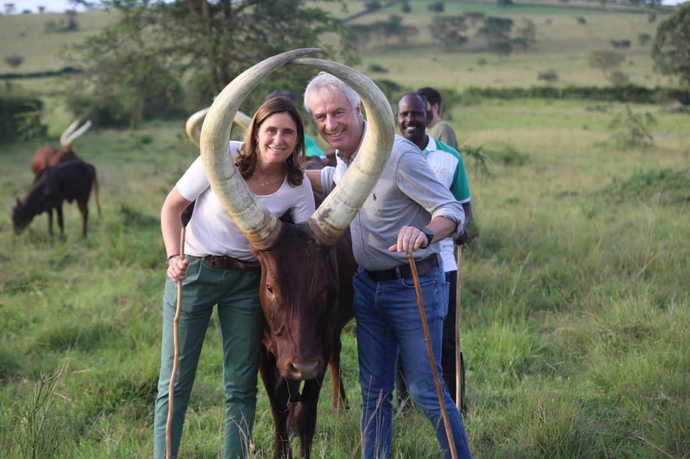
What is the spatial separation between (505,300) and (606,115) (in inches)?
1004

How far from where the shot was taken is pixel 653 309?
5.79 metres

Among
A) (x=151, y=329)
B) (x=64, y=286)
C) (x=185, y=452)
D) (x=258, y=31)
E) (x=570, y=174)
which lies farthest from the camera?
(x=570, y=174)

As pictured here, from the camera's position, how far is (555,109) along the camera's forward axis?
109 ft

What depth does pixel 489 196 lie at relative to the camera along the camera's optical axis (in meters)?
12.1

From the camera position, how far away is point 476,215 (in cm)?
1002

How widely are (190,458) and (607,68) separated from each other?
56.5 meters

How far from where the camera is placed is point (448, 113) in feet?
94.0

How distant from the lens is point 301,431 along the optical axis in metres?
3.97

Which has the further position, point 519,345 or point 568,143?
point 568,143

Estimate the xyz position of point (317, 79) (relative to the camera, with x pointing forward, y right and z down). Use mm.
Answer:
(3449, -142, -766)

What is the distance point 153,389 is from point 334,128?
9.06 feet

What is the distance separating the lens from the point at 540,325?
6105 mm

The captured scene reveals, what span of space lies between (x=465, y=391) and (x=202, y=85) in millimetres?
8467

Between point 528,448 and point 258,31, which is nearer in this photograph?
point 528,448

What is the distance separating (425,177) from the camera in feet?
10.8

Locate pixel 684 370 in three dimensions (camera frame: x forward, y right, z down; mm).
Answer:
(4691, 2356, 980)

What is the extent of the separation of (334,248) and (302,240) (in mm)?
469

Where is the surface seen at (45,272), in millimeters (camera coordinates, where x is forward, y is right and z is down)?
(8273, -3663, 532)

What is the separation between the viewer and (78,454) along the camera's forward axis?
13.2ft

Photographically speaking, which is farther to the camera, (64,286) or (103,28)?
(103,28)

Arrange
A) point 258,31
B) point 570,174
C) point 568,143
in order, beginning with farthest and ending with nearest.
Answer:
point 568,143 → point 570,174 → point 258,31

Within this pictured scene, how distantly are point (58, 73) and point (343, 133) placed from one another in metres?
50.7
